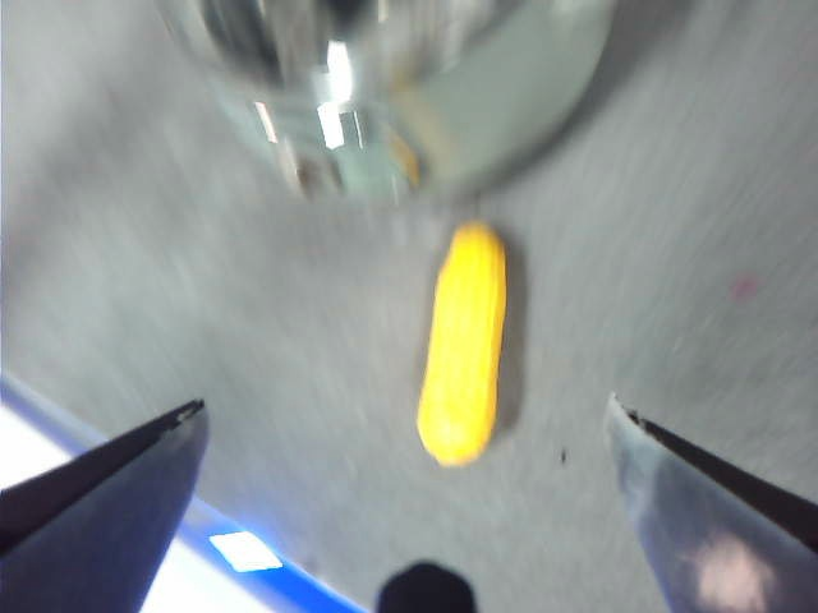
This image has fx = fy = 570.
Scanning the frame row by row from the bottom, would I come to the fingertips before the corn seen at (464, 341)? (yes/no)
Yes.
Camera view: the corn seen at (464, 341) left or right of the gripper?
Right.
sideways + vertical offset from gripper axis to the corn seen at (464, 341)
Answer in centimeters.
Right 2.4 cm and down 5.9 cm.
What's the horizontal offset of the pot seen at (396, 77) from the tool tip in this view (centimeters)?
Left 1.0 cm.
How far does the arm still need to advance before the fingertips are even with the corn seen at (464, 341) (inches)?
7.0 in.
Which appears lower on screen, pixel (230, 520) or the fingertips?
Pixel (230, 520).
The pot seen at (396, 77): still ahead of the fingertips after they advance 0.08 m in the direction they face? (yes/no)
Yes.
